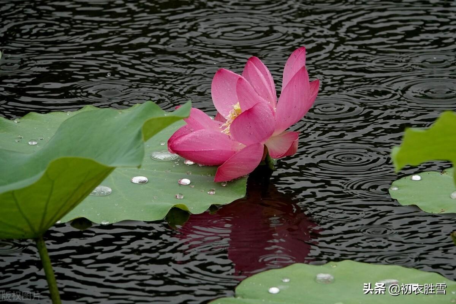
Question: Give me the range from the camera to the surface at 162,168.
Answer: ~1210 mm

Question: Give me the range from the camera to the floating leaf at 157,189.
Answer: ~1167 mm

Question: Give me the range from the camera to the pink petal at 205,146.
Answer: ~1176 mm

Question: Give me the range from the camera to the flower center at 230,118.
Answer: ~1207 mm

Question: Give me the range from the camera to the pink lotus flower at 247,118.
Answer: ~1138 mm

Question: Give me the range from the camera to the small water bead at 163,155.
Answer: ~1237 mm

